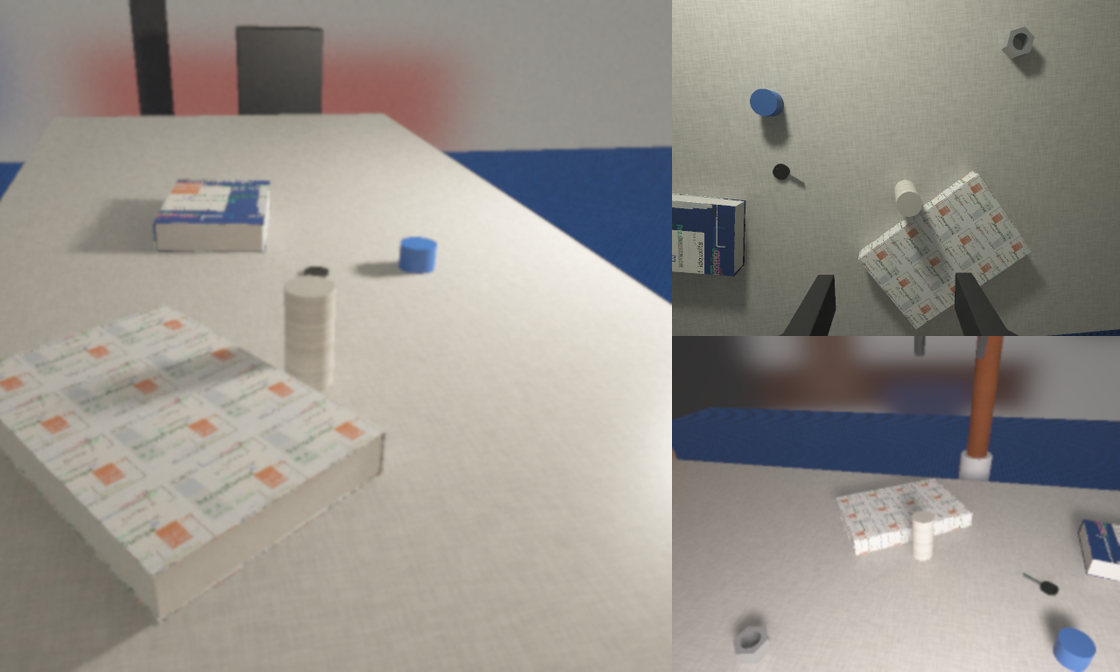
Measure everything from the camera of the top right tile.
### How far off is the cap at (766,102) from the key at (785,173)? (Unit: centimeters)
around 11.6cm

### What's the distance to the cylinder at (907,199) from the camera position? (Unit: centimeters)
around 38.2cm

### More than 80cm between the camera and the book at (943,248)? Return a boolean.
false

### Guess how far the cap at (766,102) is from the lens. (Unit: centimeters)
around 40.2cm

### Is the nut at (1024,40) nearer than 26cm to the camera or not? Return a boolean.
false

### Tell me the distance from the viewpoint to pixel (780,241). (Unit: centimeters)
around 46.8cm

